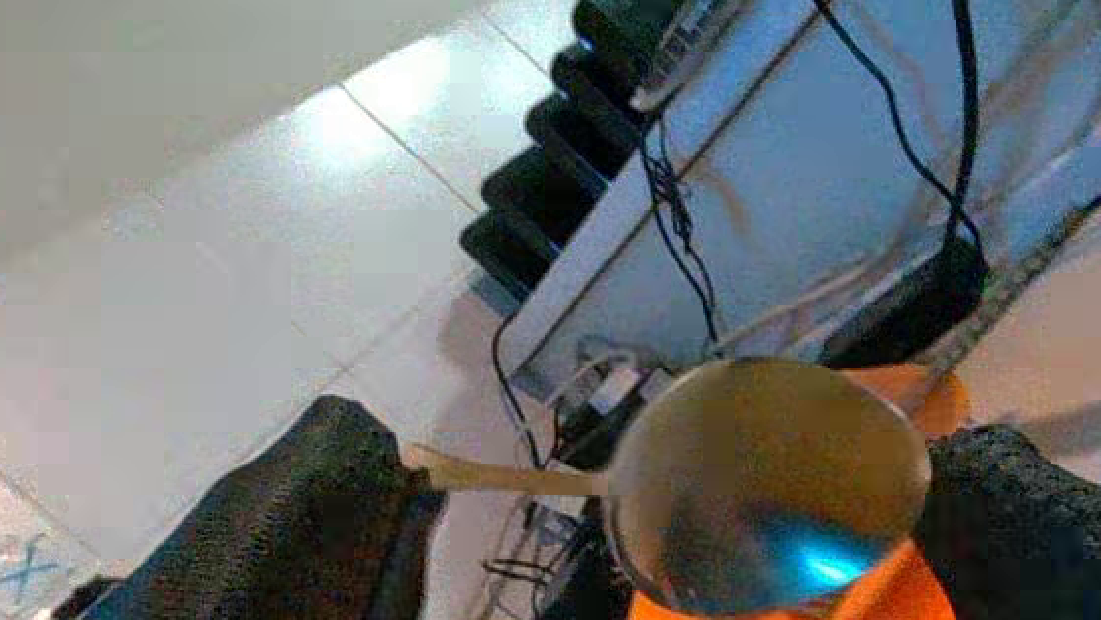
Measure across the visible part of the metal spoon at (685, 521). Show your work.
True size ~ 2.9 cm
Edge pixels: (652, 401), (712, 618)
Size in pixels = sqrt((712 - 652)**2 + (618 - 401)**2) = 225 px
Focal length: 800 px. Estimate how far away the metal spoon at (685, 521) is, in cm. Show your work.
Depth = focal length * true size / size in pixels = 800 * 2.9 / 225 = 10.3 cm
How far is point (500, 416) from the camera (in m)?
0.884
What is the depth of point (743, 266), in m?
0.624
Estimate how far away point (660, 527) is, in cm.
10.1
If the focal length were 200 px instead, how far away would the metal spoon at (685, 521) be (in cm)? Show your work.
Depth = focal length * true size / size in pixels = 200 * 2.9 / 225 = 2.6 cm
